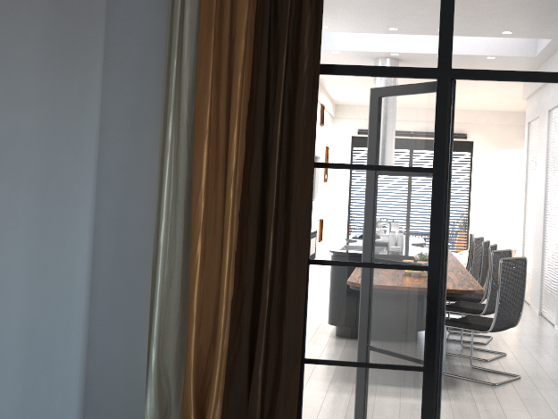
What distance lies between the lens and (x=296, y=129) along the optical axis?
12.6 ft

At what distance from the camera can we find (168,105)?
3.99 meters

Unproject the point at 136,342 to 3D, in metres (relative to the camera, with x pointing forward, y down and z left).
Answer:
(4.13, 0.68, 0.73)

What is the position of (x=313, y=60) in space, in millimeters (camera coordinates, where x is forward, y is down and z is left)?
(3832, -727, -170)

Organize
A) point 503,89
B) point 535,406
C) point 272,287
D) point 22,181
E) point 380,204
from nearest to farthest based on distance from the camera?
point 22,181, point 272,287, point 380,204, point 535,406, point 503,89

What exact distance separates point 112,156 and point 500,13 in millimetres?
2148

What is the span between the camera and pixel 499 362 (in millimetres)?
7183

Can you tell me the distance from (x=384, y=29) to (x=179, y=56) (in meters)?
1.08

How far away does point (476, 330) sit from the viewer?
6.37 metres

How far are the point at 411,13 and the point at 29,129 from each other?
6.58ft

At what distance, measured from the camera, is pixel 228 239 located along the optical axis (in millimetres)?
3903

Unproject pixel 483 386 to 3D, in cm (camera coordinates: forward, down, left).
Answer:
(623, 140, -162)

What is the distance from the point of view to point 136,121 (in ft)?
13.5

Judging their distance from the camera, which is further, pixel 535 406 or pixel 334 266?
pixel 535 406

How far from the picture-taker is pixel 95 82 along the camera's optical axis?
160 inches

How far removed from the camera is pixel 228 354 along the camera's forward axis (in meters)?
3.96

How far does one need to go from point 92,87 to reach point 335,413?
2.09m

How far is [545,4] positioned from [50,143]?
8.35 ft

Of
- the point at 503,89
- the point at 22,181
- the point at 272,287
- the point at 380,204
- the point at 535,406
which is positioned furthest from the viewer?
the point at 503,89

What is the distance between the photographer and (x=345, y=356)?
4188 millimetres

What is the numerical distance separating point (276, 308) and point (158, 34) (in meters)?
1.52

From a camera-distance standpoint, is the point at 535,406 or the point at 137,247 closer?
the point at 137,247

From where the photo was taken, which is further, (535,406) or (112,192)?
(535,406)
